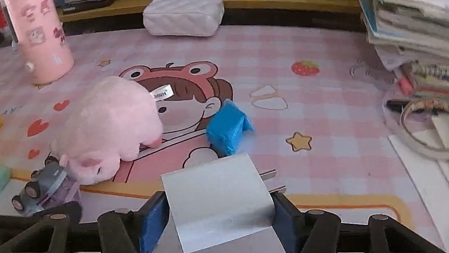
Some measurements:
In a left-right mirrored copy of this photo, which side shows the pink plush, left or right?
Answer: right
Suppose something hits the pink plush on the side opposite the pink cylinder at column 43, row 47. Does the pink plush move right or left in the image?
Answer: left
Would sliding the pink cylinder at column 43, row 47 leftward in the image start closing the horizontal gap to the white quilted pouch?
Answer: no
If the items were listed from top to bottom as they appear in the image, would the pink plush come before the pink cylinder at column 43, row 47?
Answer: no
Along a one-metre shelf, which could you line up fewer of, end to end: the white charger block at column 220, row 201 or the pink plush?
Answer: the pink plush
